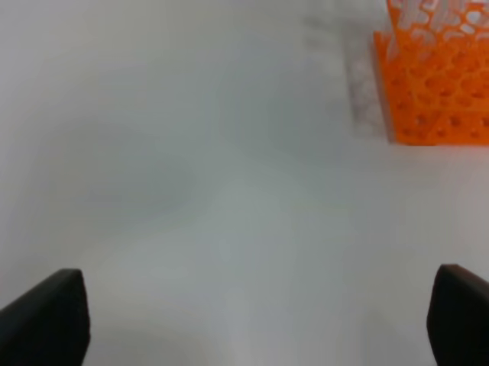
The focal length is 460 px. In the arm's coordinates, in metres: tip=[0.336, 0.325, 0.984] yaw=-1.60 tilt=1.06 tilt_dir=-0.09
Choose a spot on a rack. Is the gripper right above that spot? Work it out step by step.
Rack: at (435, 85)
Where the gripper would land: below the image
Error right in the image ~ 0.203 m
Error up in the image ~ 0.307 m
Image right, in the arm's axes = (cos(yaw), sin(yaw)) = (cos(-1.60), sin(-1.60)) = (-0.029, -1.000)
Image up, in the arm's axes = (-sin(yaw), cos(yaw)) = (1.000, -0.029)
Move = error right * image right + error up * image up = 0.203 * (-0.029, -1.000) + 0.307 * (1.000, -0.029) = (0.301, -0.212) m
Goal = tip + move = (0.336, 0.325) + (0.301, -0.212) = (0.637, 0.113) m
Length of the move = sqrt(0.301**2 + (-0.212)**2) = 0.368 m
Lined up (within 0.02 m)? 0.368 >= 0.02, so no
